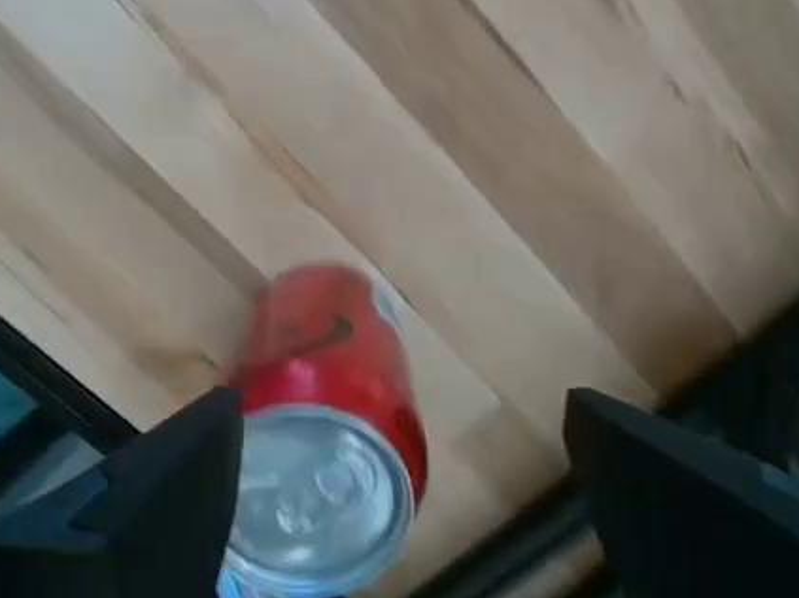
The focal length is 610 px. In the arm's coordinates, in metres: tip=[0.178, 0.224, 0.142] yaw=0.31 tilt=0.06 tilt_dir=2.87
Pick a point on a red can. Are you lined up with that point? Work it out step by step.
Red can: at (320, 461)
Where the gripper would land: (407, 232)
Error right in the image: about -0.021 m
Error up in the image: about -0.031 m
Image right, in the arm's axes = (cos(yaw), sin(yaw)) = (cos(0.31), sin(0.31)) = (0.952, 0.305)
Image up, in the arm's axes = (-sin(yaw), cos(yaw)) = (-0.305, 0.952)
Move = error right * image right + error up * image up = -0.021 * (0.952, 0.305) + (-0.031) * (-0.305, 0.952) = (-0.011, -0.036) m
Target = tip + move = (0.178, 0.224) + (-0.011, -0.036) = (0.167, 0.188) m
Distance to move = sqrt((-0.011)^2 + (-0.036)^2) = 0.038 m
Lined up (within 0.02 m)? 0.038 >= 0.02, so no
